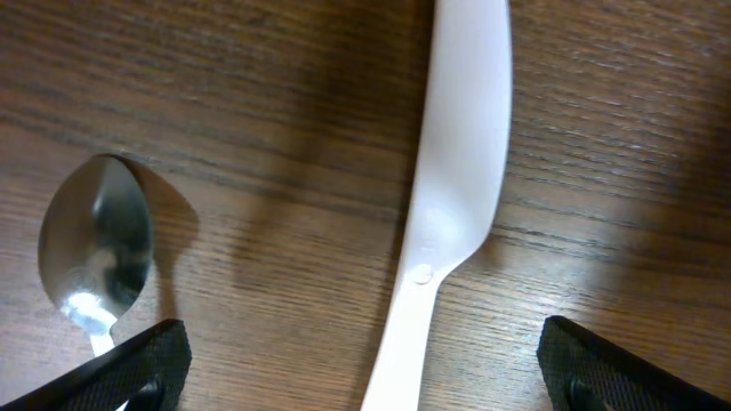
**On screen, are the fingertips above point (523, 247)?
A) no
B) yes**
A

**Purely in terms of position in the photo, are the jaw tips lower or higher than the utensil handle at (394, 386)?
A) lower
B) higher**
B

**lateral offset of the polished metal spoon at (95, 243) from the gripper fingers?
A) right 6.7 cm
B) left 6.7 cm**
B

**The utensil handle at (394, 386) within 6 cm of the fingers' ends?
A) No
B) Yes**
B

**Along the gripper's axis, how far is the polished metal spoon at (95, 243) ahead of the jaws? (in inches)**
0.3 in

